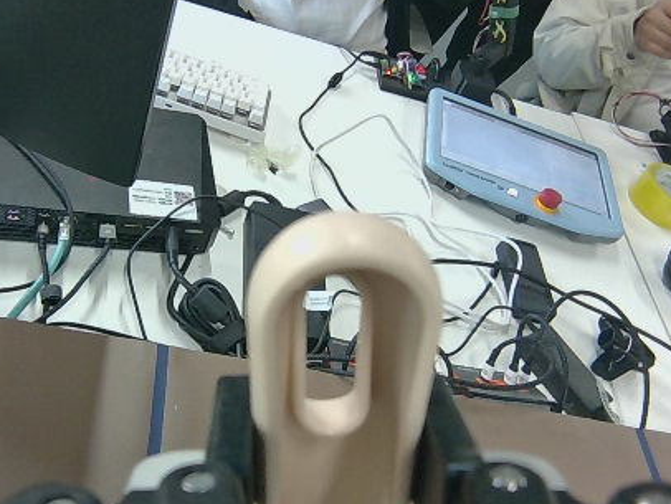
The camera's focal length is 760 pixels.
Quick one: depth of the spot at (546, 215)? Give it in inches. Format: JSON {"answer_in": 42.2}
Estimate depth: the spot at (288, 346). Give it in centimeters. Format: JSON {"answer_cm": 13.4}
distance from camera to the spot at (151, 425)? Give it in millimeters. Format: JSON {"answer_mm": 569}
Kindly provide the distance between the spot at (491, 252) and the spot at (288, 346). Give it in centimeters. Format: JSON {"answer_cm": 90.5}
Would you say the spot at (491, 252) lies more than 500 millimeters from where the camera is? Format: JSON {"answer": true}
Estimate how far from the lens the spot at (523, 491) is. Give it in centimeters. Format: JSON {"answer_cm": 10.9}
